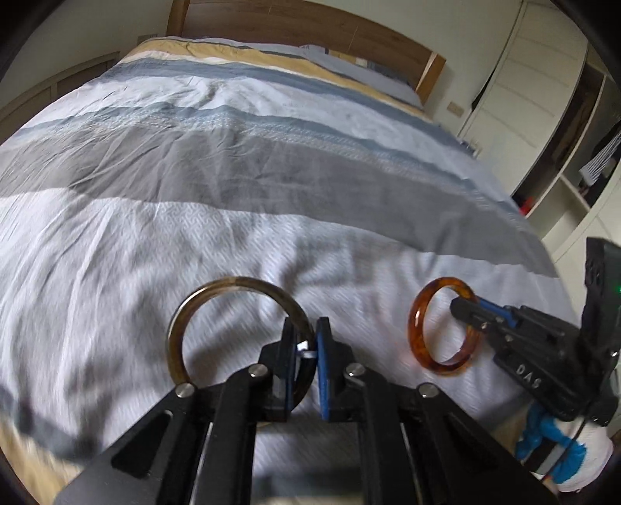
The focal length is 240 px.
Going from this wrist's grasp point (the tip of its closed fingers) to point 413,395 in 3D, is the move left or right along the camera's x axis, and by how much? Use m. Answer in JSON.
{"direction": "right", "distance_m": 0.036}

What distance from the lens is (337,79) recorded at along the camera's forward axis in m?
0.857

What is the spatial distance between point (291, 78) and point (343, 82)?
1.128ft

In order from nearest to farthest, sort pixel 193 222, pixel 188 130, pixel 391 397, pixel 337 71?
1. pixel 391 397
2. pixel 193 222
3. pixel 188 130
4. pixel 337 71

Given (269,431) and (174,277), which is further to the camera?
(174,277)

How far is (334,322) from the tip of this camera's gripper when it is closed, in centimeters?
2.8

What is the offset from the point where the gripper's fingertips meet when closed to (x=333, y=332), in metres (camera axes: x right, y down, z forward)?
(0.017, 0.010, 0.016)

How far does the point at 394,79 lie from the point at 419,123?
0.636 meters

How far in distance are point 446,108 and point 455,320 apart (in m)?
1.973

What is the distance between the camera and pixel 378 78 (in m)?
1.009

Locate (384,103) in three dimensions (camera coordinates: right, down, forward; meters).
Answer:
(0.331, -0.683, 0.827)

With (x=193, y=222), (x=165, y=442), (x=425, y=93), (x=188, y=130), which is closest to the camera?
(x=165, y=442)

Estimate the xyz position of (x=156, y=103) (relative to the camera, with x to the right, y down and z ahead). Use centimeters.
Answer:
(-27.1, -28.3, 29.4)

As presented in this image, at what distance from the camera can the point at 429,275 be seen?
212mm

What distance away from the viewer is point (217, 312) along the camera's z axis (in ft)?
0.426

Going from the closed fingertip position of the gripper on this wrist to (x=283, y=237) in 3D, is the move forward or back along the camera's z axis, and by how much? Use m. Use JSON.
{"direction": "forward", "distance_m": 0.048}

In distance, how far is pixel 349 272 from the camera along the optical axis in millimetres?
180

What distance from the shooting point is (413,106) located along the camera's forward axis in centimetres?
104.8

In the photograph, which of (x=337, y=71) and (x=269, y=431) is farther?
(x=337, y=71)

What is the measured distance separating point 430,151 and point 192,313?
0.628 m

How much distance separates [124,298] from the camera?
0.111 metres

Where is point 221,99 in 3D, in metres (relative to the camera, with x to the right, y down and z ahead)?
(-0.162, -0.306, 0.352)

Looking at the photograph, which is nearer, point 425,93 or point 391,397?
point 391,397

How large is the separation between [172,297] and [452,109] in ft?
7.026

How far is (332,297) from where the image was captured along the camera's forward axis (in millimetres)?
162

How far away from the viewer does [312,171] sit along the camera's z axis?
0.255m

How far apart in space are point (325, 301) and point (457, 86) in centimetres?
207.0
